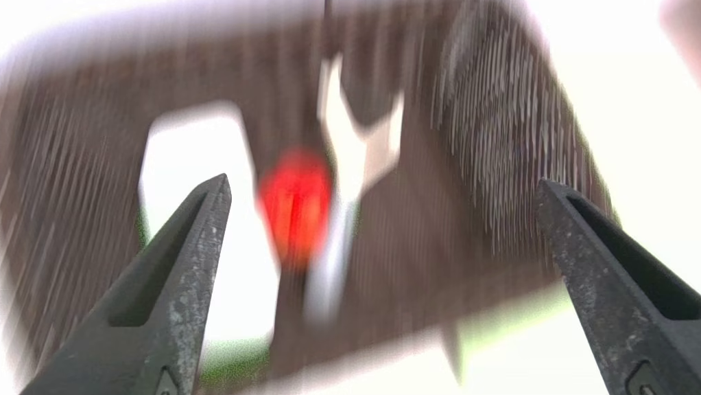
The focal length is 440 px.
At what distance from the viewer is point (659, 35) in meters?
0.382

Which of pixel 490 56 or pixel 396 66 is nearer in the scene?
pixel 490 56

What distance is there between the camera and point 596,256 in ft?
0.307

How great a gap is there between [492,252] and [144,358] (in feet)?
0.908

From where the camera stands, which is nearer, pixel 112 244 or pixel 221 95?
pixel 112 244

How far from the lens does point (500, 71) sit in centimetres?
28.6

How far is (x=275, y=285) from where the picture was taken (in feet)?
0.966

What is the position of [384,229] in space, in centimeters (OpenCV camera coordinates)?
(2.4, 2.2, 30.8)

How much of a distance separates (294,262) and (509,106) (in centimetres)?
17.5

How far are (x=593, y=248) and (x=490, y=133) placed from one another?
22.1 cm

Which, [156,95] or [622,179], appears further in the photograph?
[622,179]

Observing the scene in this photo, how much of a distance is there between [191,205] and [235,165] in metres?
0.216

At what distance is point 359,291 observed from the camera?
11.73 inches

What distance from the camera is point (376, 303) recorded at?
0.296 metres

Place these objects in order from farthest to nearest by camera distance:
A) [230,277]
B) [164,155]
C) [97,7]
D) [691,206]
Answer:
[97,7]
[691,206]
[164,155]
[230,277]

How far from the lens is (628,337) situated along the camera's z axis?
8.3 cm

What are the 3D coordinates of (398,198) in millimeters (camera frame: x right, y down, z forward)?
(34, 1, 317)

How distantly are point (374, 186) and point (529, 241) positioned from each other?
109mm

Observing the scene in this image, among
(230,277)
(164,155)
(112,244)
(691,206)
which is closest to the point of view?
(112,244)

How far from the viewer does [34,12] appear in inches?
14.22

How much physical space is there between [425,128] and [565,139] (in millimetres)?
104

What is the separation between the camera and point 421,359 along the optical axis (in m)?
0.296

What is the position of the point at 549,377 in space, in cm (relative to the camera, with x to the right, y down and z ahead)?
(13.4, 12.1, 29.4)
